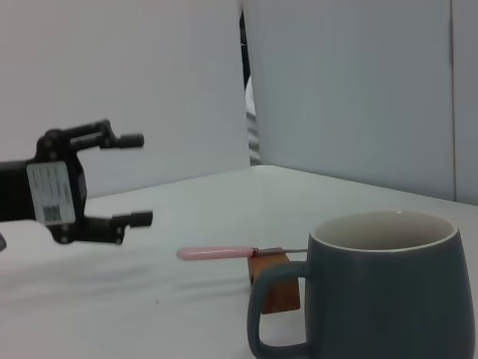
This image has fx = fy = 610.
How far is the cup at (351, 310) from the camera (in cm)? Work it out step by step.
Real span: about 11.9 cm
Endpoints: (249, 310), (472, 310)
Apparent span = 472 - 249 = 223 px
Depth = focal length * real span / apparent span = 610 * 11.9 / 223 = 32.6 cm
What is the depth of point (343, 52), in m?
0.832
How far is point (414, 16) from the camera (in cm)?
71.8
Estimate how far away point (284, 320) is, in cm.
44.0
